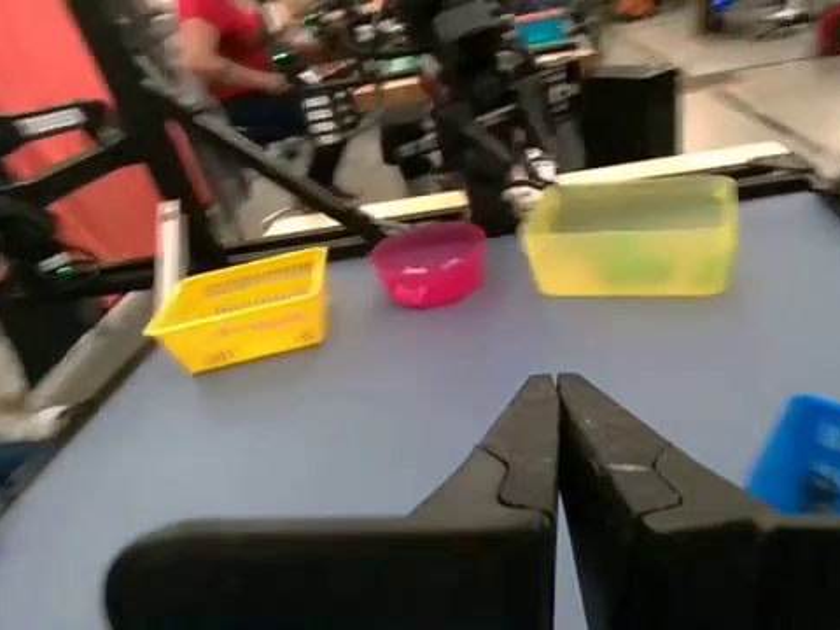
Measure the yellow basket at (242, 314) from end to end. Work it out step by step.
Real size ≈ 15.4 cm
Endpoints: (148, 335), (322, 294)
Size in pixels = √((322 − 148)² + (335 − 294)²) = 179 px
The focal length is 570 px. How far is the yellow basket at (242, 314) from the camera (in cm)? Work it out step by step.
Distance from the camera = focal length × real size / size in pixels = 570 × 15.4 / 179 = 49.0 cm
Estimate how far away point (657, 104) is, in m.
2.51
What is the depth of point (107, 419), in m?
0.51
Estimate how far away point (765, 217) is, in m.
0.65
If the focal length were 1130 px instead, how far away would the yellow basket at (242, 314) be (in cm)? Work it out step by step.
Distance from the camera = focal length × real size / size in pixels = 1130 × 15.4 / 179 = 97.2 cm
